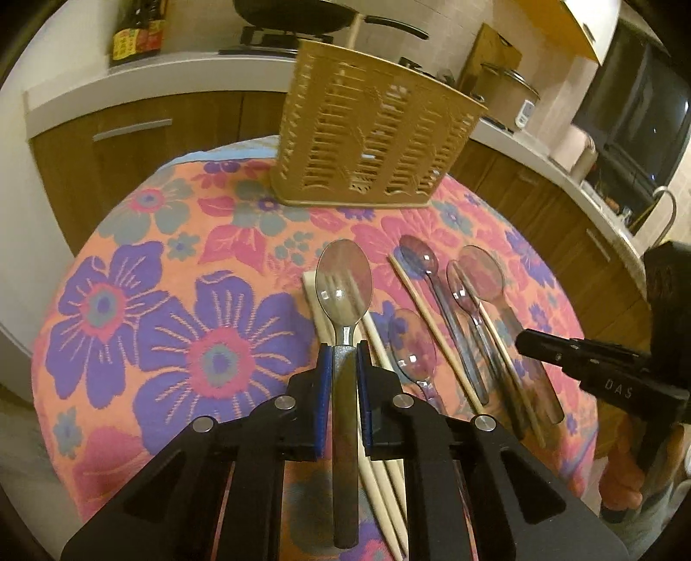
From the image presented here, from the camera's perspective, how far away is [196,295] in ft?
0.495

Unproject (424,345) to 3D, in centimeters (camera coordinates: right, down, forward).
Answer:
(5.7, 4.2, 18.1)

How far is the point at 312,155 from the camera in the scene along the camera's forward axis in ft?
0.652

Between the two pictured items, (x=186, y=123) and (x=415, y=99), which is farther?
(x=186, y=123)

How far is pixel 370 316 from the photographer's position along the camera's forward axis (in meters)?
0.178

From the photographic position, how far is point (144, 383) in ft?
0.354

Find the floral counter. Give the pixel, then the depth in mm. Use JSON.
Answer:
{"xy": [172, 259], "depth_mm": 159}

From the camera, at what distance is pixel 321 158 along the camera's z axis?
7.97 inches

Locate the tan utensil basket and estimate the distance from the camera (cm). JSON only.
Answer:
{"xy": [371, 130], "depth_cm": 18.9}

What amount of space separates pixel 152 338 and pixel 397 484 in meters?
0.164

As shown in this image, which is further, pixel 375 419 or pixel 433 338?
pixel 433 338

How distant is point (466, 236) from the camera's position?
0.968 ft

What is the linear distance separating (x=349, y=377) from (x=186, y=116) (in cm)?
39.9

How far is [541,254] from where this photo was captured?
0.865m

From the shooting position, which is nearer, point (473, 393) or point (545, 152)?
point (473, 393)

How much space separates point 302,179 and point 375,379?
18.0 centimetres

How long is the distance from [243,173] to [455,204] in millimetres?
277

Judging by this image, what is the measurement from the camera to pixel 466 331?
0.661 feet

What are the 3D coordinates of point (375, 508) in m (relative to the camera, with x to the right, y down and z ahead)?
(0.016, 0.119, 0.105)
